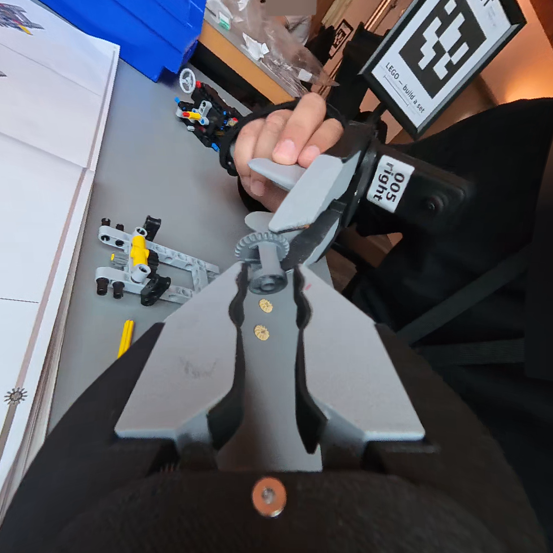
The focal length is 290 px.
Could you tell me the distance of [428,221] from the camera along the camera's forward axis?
0.240 meters

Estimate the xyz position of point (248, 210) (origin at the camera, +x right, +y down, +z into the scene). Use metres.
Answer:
(-0.033, -0.074, 0.339)

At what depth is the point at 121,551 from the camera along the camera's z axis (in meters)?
0.041

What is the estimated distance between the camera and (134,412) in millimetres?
65

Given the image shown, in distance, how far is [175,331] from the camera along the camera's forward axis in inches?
3.51

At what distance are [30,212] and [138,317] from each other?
77 mm

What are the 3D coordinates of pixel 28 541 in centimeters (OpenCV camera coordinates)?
(-4.1, 4.4, 4.4)

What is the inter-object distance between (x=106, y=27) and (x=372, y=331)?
0.468m

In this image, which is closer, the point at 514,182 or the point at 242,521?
the point at 242,521

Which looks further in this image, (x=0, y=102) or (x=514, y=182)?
(x=514, y=182)

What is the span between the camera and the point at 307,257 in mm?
180

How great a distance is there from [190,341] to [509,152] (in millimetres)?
357

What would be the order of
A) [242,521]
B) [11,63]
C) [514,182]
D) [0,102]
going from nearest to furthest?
[242,521]
[0,102]
[11,63]
[514,182]

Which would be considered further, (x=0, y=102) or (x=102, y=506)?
(x=0, y=102)

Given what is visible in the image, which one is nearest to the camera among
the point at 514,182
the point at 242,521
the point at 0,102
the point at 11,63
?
the point at 242,521

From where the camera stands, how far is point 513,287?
0.247 metres

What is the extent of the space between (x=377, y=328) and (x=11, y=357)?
0.142 m

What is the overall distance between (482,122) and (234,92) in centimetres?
46.8

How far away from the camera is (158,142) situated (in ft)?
1.010

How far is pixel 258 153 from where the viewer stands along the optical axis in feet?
0.718

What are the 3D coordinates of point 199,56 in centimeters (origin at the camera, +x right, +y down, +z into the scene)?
(-14.6, -40.9, 57.0)

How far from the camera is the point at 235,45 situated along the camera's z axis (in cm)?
55.1

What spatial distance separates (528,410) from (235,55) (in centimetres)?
65.4
